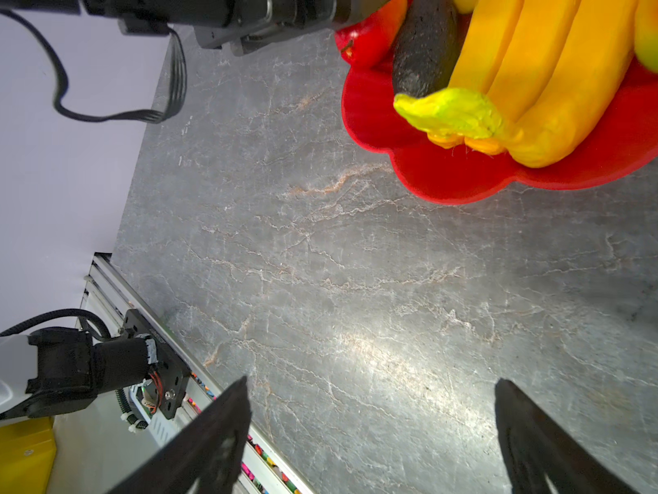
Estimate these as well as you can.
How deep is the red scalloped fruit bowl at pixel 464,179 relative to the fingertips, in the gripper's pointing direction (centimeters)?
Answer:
About 11.8 centimeters
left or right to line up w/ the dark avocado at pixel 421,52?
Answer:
Right
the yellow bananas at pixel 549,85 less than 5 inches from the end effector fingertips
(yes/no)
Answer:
No
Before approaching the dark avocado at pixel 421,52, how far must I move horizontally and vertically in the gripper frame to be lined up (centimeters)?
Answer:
Right 3.9 centimeters and up 11.0 centimeters
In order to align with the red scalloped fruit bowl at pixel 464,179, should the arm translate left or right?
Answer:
Right
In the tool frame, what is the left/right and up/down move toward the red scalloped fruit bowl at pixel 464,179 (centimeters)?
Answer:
Right 6.4 centimeters and up 3.8 centimeters
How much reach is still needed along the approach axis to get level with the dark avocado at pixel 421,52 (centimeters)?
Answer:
About 17.4 centimeters
